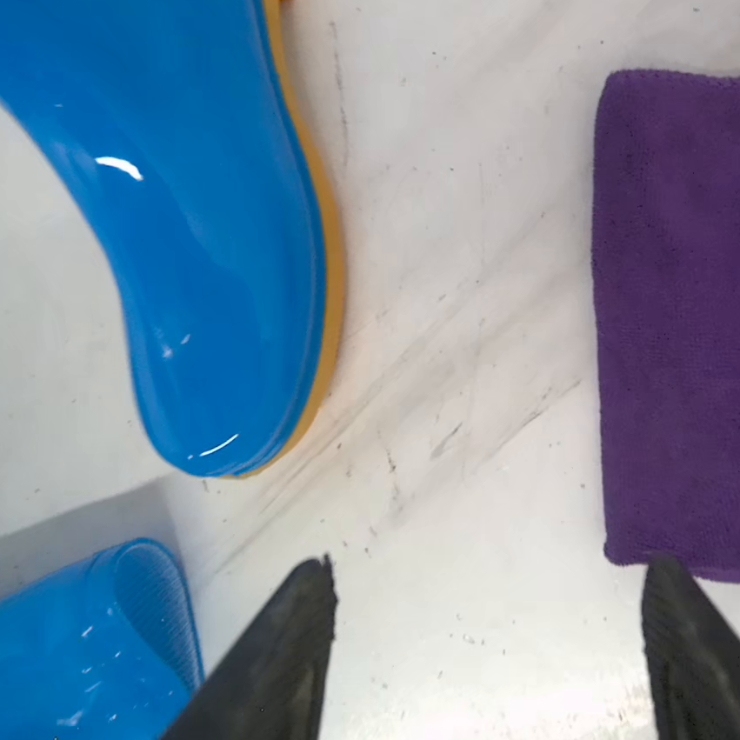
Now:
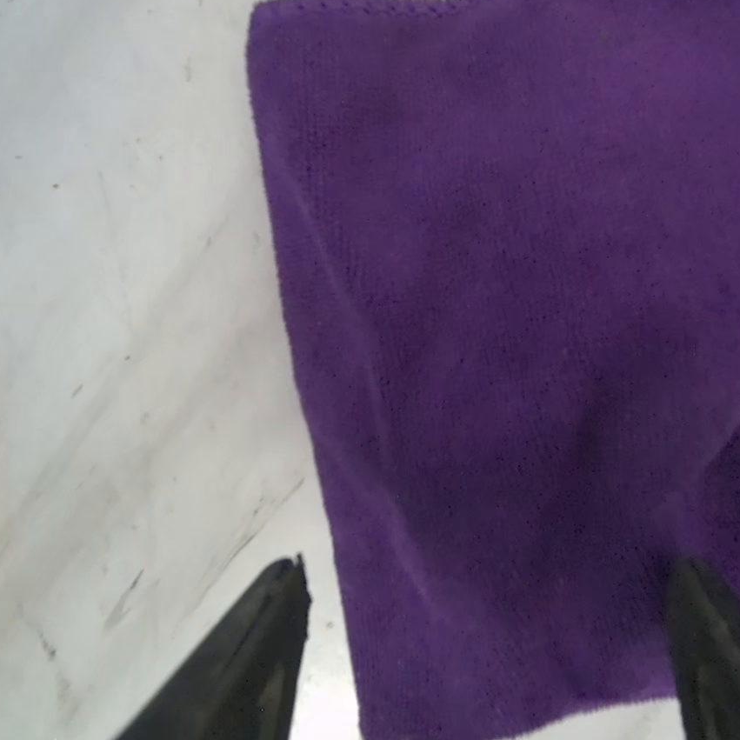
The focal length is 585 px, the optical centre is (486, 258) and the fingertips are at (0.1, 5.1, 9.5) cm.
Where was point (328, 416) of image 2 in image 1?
[622, 326]
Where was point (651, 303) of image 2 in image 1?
out of view
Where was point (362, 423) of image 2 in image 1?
[652, 328]
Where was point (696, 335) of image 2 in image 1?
out of view
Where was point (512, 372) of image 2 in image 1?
out of view
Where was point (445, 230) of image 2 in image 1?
[728, 212]
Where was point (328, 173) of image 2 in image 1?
[652, 174]
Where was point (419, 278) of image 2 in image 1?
[709, 239]
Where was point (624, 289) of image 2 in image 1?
out of view
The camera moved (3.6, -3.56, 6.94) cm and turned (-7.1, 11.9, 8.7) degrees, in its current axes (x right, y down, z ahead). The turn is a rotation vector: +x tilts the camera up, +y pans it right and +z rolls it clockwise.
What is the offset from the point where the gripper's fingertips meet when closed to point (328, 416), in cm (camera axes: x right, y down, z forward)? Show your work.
Match in image 1: (622, 326)
Lens distortion: small
Without the rotation = (622, 326) rotated by (7.1, -11.9, -8.7) degrees = (501, 241)
Disparity in y = 241 - 416 = -175 px
Pixels from centre = 241 - 258 = -17 px
Depth = (focal length * move down - pixels from centre * move ahead) / disparity = (585 * (-3.56) - (-17) * 6.94) / (-175) = (-2082.6 - (-117.98)) / (-175) = -1964.62 / (-175) = 11.2 cm
Right of the camera: about -3.0 cm
Down from the camera: about 2.8 cm
From the fingertips = (right, down, depth) - fingertips = (-3.0, 2.8, 11.2) - (0.1, 5.1, 9.5) = (-3.1, -2.3, 1.7) cm
Is that point where the fingertips would close? no
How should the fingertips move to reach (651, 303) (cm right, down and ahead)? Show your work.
Match in image 1: out of view, so can't triangulate
Estimated depth: about 9.7 cm
Right of the camera = (x - centre x) * depth / focal length = (651 - 486) * 9.7 / 585 = 2.7 cm
Down from the camera = (y - centre y) * depth / focal length = (303 - 258) * 9.7 / 585 = 0.7 cm
From the fingertips = (right, down, depth) - fingertips = (2.7, 0.7, 9.7) - (0.1, 5.1, 9.5) = (2.6, -4.4, 0.2) cm
Is that point where the fingertips would close? no
